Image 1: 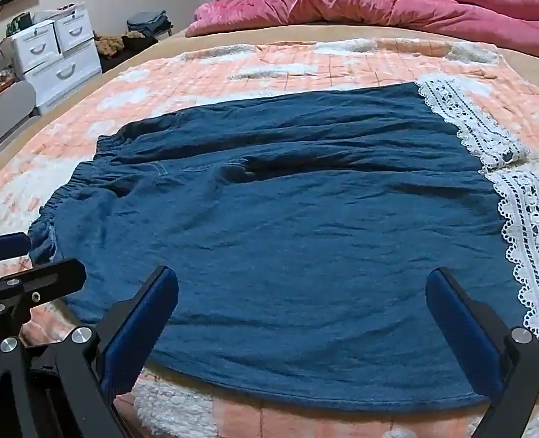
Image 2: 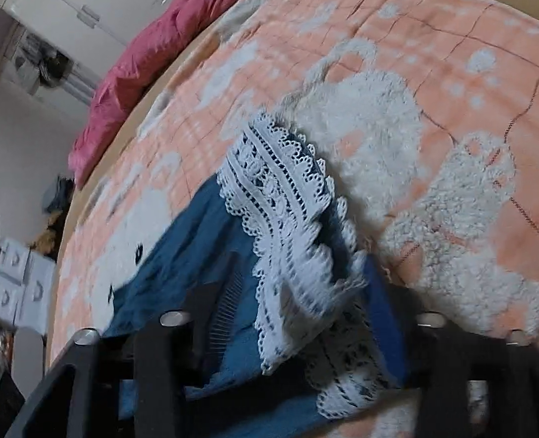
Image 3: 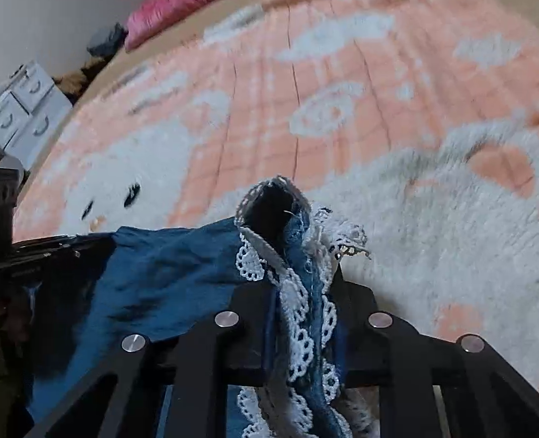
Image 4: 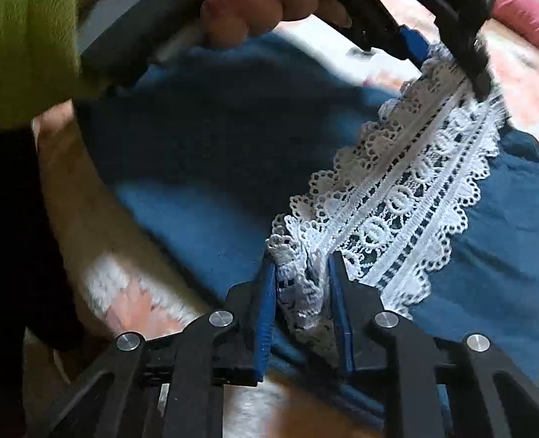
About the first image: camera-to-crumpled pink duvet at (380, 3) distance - 76.9 cm
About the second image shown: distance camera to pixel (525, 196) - 10.9 cm
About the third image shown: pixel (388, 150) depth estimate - 19.2 cm
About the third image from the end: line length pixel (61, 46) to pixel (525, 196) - 316.2 cm
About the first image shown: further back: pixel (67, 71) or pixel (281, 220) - Pixel (67, 71)
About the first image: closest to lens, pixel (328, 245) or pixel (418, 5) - Pixel (328, 245)
